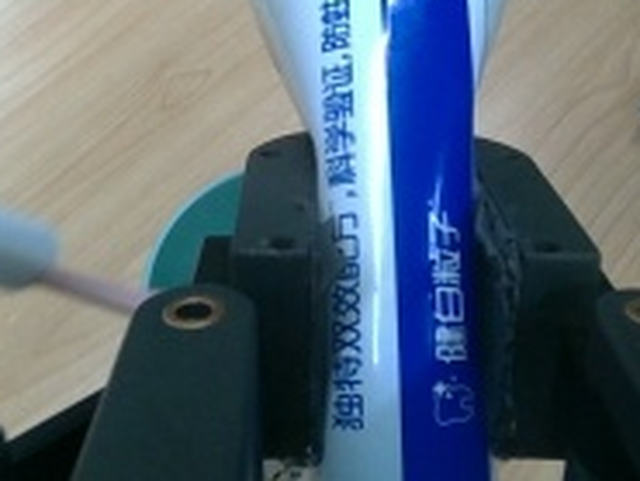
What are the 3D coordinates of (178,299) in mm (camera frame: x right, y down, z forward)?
(-15, 6, 79)

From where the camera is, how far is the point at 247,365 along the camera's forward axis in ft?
0.229

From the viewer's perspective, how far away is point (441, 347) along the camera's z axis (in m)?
0.090

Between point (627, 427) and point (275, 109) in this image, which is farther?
point (275, 109)

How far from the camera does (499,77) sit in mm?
372

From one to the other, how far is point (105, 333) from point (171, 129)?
102 millimetres

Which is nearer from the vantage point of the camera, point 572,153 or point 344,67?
point 344,67

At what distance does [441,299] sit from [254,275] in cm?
2.4

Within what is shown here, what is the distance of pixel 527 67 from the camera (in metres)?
0.376

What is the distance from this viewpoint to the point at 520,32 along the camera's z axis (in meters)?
0.387

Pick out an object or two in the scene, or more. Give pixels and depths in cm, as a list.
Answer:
- toothpaste tube (389, 143): 9.4 cm

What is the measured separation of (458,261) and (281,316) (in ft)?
0.078

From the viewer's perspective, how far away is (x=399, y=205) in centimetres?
9.3

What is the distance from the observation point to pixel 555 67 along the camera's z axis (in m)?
0.377

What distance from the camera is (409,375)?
0.291 ft

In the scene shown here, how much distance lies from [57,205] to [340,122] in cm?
26.3

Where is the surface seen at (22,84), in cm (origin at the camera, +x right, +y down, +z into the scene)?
(-14.3, -7.5, 35.9)

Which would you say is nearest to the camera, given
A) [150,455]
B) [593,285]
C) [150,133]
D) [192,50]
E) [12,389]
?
[150,455]
